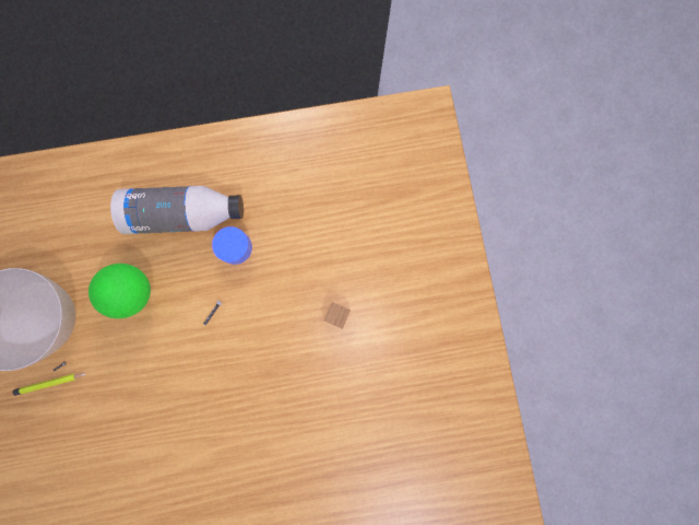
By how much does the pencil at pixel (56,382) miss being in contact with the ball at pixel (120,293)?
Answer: 84 millimetres
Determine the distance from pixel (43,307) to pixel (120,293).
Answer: 140 millimetres
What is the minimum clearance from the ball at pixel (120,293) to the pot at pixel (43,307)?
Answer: 30 millimetres
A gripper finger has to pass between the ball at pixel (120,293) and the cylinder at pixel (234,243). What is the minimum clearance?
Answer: 85 millimetres
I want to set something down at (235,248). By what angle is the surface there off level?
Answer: 0 degrees
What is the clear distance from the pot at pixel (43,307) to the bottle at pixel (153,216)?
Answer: 95 millimetres
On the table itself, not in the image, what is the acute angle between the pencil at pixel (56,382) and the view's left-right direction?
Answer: 15 degrees
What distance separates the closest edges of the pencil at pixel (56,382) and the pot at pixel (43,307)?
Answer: 29 millimetres
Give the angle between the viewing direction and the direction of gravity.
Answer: 7 degrees
